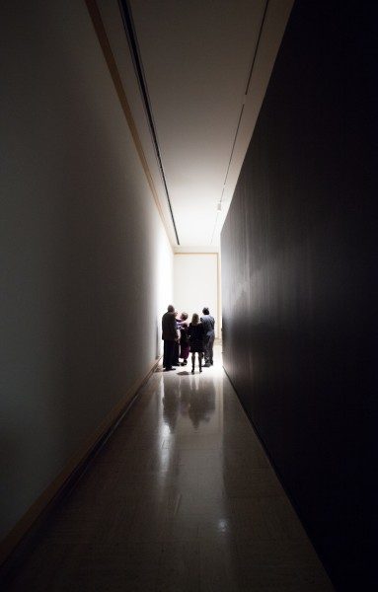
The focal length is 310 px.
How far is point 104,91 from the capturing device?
3375mm

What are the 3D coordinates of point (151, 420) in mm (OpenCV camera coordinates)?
(-460, 1533, 3832)

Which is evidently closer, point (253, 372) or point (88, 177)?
point (88, 177)

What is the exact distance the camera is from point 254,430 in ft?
11.2

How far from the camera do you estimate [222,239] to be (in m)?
6.69

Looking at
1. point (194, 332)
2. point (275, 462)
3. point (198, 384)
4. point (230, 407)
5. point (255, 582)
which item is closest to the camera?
point (255, 582)

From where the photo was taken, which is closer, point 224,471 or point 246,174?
point 224,471

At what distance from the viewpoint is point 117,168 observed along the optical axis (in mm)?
4031

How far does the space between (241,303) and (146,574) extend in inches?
126

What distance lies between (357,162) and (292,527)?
2.03 meters

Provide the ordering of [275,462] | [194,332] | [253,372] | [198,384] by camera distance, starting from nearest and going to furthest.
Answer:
[275,462]
[253,372]
[198,384]
[194,332]

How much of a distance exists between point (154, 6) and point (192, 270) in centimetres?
1055

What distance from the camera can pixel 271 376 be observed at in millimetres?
2604

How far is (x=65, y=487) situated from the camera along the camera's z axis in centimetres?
222

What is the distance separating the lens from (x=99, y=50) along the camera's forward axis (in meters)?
3.17

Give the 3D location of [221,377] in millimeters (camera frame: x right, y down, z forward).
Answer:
(666, 1666, 6387)

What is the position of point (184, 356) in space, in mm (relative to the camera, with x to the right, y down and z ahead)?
(-128, 1576, 8102)

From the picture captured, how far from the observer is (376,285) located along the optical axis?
1.11 metres

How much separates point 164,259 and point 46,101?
25.1ft

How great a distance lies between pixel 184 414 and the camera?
406 centimetres

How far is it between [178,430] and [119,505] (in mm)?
1404

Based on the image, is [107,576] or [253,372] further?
[253,372]

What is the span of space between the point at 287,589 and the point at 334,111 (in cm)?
222
